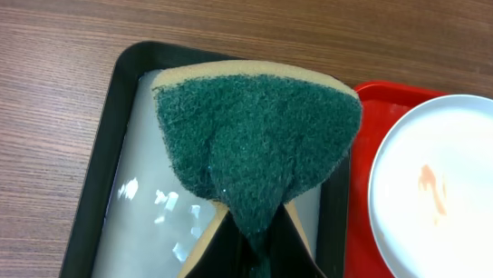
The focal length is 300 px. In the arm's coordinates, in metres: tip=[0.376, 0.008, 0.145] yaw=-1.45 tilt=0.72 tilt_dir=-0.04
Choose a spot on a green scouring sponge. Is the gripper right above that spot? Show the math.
Green scouring sponge: pixel (254, 133)
Where the gripper would land: (255, 219)
Error right in the image ≈ -0.004 m
Error up in the image ≈ 0.023 m
Image right, in the arm's axes = (cos(yaw), sin(yaw)) = (cos(-1.45), sin(-1.45)) = (0.121, -0.993)
Image up, in the arm's axes = (-sin(yaw), cos(yaw)) = (0.993, 0.121)
Move = error right × image right + error up × image up = -0.004 × (0.121, -0.993) + 0.023 × (0.993, 0.121) = (0.022, 0.007) m
New position = tip + move = (0.376, 0.008) + (0.022, 0.007) = (0.398, 0.015) m
Length of the move = √(0.022² + 0.007²) = 0.023 m
Lined up (within 0.02 m)? 0.023 ≥ 0.02, so no
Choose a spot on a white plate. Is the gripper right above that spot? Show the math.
White plate: pixel (462, 188)
Where the gripper would land: (255, 219)
Error right in the image ≈ 0.216 m
Error up in the image ≈ 0.013 m
Image right, in the arm's axes = (cos(yaw), sin(yaw)) = (cos(-1.45), sin(-1.45)) = (0.121, -0.993)
Image up, in the arm's axes = (-sin(yaw), cos(yaw)) = (0.993, 0.121)
Move = error right × image right + error up × image up = 0.216 × (0.121, -0.993) + 0.013 × (0.993, 0.121) = (0.039, -0.213) m
New position = tip + move = (0.376, 0.008) + (0.039, -0.213) = (0.415, -0.205) m
Length of the move = √(0.039² + (-0.213)²) = 0.217 m
Lined up (within 0.02 m)? 0.217 ≥ 0.02, so no
